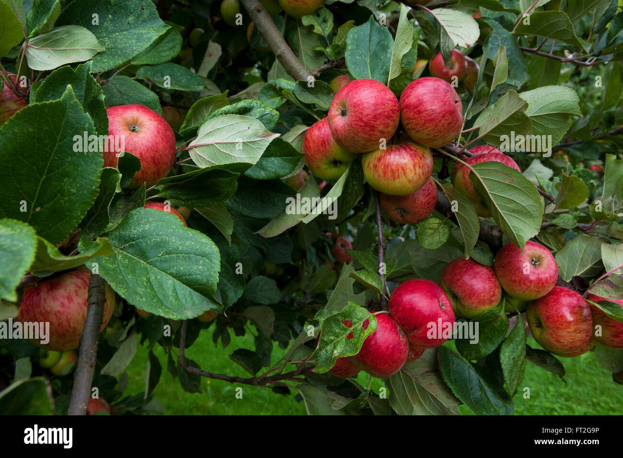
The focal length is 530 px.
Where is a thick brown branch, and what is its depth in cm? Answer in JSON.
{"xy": [88, 346], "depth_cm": 37.4}
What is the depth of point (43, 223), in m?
0.331
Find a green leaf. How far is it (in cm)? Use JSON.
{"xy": [161, 265], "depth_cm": 35.6}
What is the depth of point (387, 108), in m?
0.468
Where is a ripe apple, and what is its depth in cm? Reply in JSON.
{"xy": [62, 308], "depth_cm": 42.5}
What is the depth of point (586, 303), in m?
0.535
